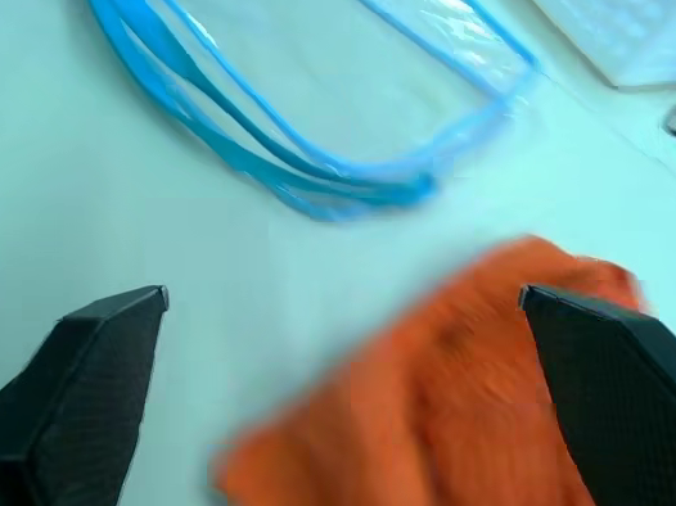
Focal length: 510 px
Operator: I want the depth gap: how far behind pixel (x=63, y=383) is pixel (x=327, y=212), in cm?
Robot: 16.8 cm
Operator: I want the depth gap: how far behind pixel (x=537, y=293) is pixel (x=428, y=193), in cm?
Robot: 14.8 cm
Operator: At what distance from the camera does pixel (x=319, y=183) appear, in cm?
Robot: 23.5 cm
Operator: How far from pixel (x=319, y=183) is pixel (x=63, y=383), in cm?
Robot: 18.4 cm
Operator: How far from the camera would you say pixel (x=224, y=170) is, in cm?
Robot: 22.5 cm
